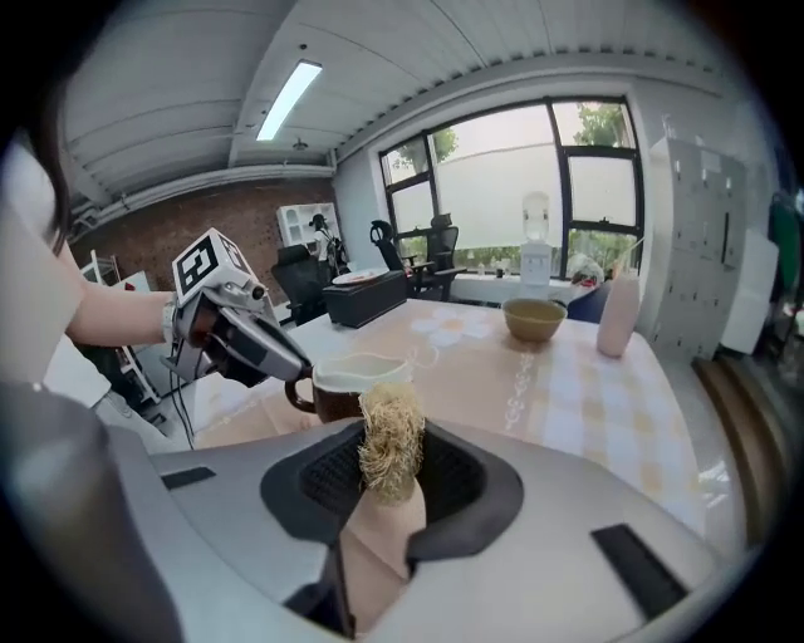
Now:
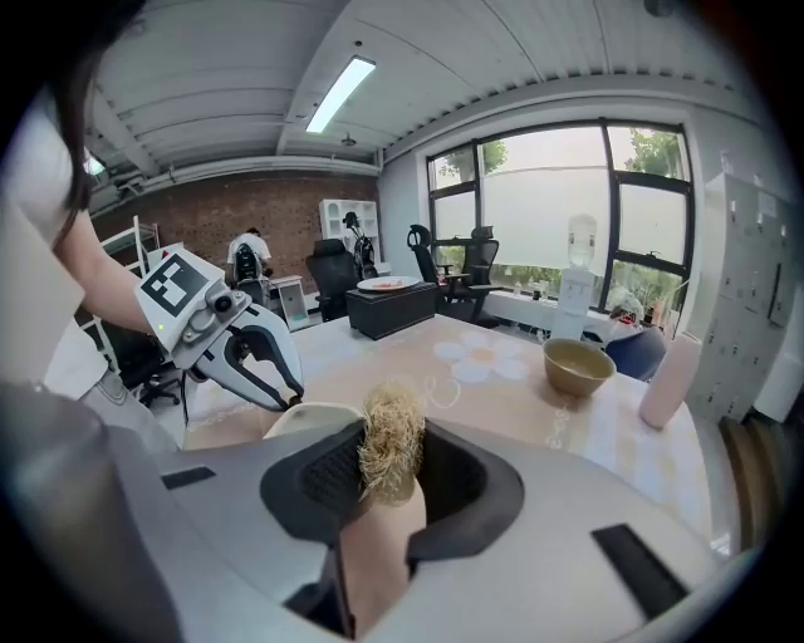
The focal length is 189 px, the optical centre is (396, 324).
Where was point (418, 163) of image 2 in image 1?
[372, 160]
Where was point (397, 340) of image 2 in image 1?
[377, 325]
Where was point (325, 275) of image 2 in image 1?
[293, 283]
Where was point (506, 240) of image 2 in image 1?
[465, 225]
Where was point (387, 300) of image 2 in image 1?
[363, 290]
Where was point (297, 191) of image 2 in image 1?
[252, 202]
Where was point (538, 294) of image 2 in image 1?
[501, 272]
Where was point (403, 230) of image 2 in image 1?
[365, 227]
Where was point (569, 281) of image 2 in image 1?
[529, 256]
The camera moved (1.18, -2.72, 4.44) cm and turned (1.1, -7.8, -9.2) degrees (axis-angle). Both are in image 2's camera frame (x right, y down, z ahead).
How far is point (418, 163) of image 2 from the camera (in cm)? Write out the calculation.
Same point in image 1: (372, 160)
Lens distortion: too large to triangulate
Estimated depth ≈ 251.7 cm
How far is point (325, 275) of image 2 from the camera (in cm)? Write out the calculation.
Same point in image 1: (293, 283)
Lens distortion: too large to triangulate
Estimated depth ≈ 178.0 cm
